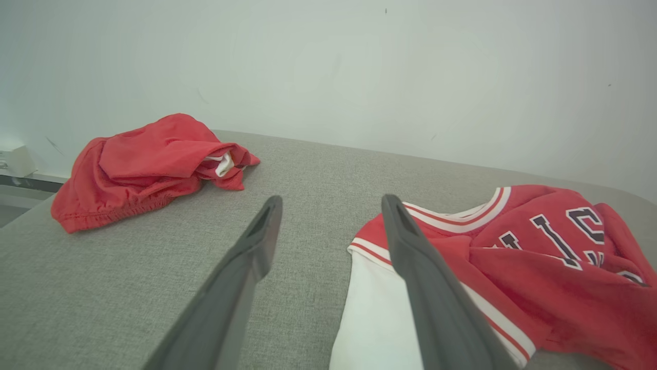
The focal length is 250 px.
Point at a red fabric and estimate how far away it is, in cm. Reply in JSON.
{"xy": [140, 167], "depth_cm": 24.1}
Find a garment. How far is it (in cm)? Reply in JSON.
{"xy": [546, 306], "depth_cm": 18.6}
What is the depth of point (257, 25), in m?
0.521
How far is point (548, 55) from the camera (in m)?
0.528
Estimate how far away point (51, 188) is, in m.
0.726
